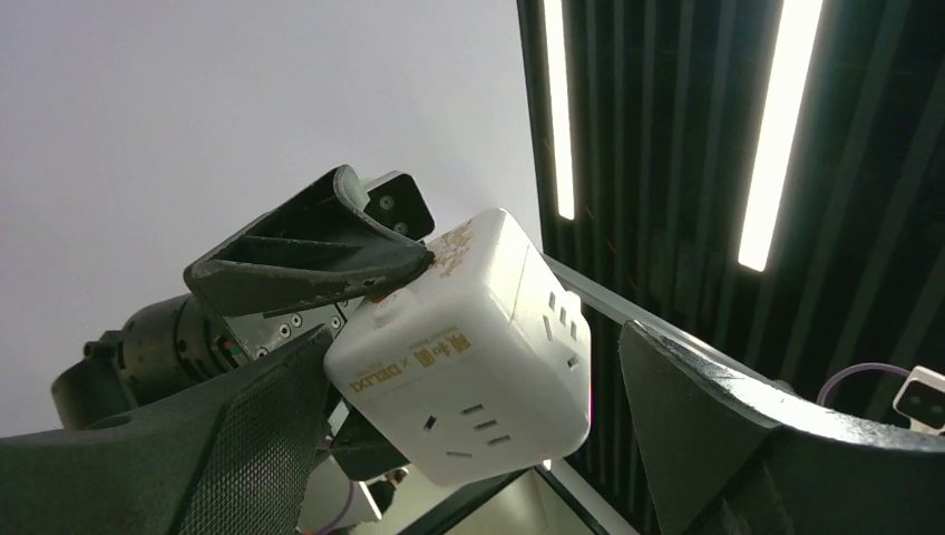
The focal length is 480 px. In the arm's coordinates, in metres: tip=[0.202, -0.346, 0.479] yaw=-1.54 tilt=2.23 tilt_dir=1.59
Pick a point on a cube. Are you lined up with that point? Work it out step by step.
Cube: at (468, 346)
Where the gripper would land if lowered vertically: (378, 396)
Offset right in the picture ~ 0.014 m
Offset up in the picture ~ -0.023 m (as if seen from straight overhead; perspective puts the point's pixel above the landing spot)
Picture right, in the arm's axes = (cos(yaw), sin(yaw)) = (cos(-1.54), sin(-1.54)) = (0.031, -1.000)
Picture up, in the arm's axes = (-sin(yaw), cos(yaw)) = (1.000, 0.031)
Move = offset right * picture right + offset up * picture up = 0.014 * (0.031, -1.000) + (-0.023) * (1.000, 0.031) = (-0.023, -0.015) m
Target = tip + move = (0.202, -0.346) + (-0.023, -0.015) = (0.179, -0.361) m
Distance to move = sqrt((-0.023)**2 + (-0.015)**2) = 0.027 m
Lined up (within 0.02 m)? 0.027 >= 0.02, so no
